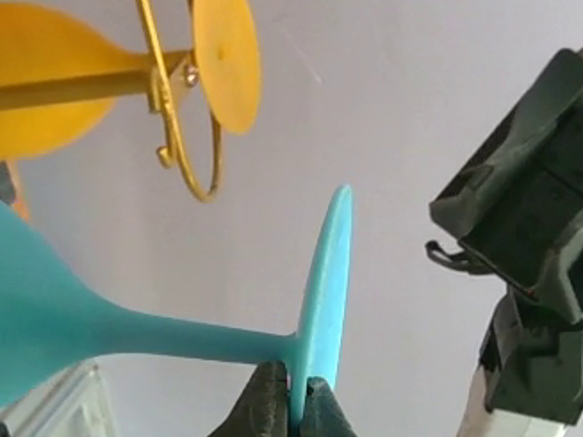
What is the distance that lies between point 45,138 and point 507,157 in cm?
22.3

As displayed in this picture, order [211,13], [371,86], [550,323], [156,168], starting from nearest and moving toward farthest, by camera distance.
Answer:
[211,13] → [550,323] → [371,86] → [156,168]

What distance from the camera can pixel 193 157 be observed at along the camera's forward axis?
2.545 ft

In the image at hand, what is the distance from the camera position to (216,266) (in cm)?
81.4

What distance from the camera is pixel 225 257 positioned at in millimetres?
809

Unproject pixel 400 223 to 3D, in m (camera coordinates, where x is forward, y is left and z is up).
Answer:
(0.768, -0.119, -0.007)

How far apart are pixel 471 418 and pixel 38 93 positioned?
0.341 m

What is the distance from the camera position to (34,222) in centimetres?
82.5

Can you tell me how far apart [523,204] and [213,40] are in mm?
160

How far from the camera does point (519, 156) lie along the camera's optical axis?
0.312 meters

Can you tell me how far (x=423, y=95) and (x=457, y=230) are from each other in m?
0.427

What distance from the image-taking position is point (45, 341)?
0.491 ft

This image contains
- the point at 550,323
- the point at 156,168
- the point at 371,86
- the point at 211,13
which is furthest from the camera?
the point at 156,168

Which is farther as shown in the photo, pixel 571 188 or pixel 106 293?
pixel 106 293

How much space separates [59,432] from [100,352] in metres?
0.706

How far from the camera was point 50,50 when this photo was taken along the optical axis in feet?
1.092

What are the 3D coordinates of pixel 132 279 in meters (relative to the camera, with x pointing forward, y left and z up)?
(0.833, 0.190, -0.074)

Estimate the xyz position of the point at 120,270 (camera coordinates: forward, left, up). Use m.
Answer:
(0.832, 0.204, -0.063)

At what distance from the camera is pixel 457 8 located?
694 millimetres

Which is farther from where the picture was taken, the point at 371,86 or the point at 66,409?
the point at 66,409

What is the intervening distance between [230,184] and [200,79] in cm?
48.0

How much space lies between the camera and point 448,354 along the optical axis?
808 mm
